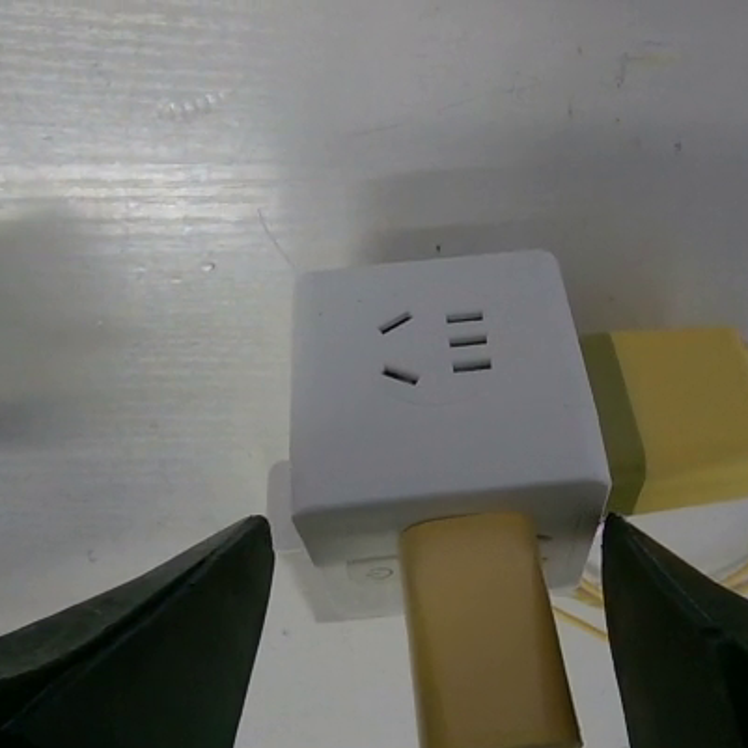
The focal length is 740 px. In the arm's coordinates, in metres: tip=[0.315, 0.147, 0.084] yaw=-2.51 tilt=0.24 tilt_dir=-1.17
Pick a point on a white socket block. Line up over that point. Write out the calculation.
White socket block: at (441, 400)
Where the gripper would land: (432, 535)
Offset right in the picture ≈ 0.002 m
Offset up in the picture ≈ 0.027 m
Picture right, in the arm's axes = (cos(yaw), sin(yaw)) = (cos(-2.51), sin(-2.51)) = (-0.807, -0.590)
Picture up, in the arm's axes = (-sin(yaw), cos(yaw)) = (0.590, -0.807)
Move = offset right * picture right + offset up * picture up = 0.002 * (-0.807, -0.590) + 0.027 * (0.590, -0.807) = (0.014, -0.023) m
Target = tip + move = (0.315, 0.147) + (0.014, -0.023) = (0.329, 0.124) m
Distance to move = sqrt(0.014^2 + (-0.023)^2) = 0.027 m
Lined up already (within 0.02 m)? 0.027 >= 0.02, so no
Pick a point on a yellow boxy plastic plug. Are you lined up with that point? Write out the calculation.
Yellow boxy plastic plug: at (691, 439)
Where the gripper would land: (432, 535)
Offset right in the picture ≈ 0.058 m
Offset up in the picture ≈ 0.007 m
Picture right, in the arm's axes = (cos(yaw), sin(yaw)) = (cos(-2.51), sin(-2.51)) = (-0.807, -0.590)
Picture up, in the arm's axes = (-sin(yaw), cos(yaw)) = (0.590, -0.807)
Move = offset right * picture right + offset up * picture up = 0.058 * (-0.807, -0.590) + 0.007 * (0.590, -0.807) = (-0.043, -0.040) m
Target = tip + move = (0.315, 0.147) + (-0.043, -0.040) = (0.272, 0.107) m
Distance to move = sqrt((-0.043)^2 + (-0.040)^2) = 0.059 m
Lined up (within 0.02 m)? 0.059 >= 0.02, so no
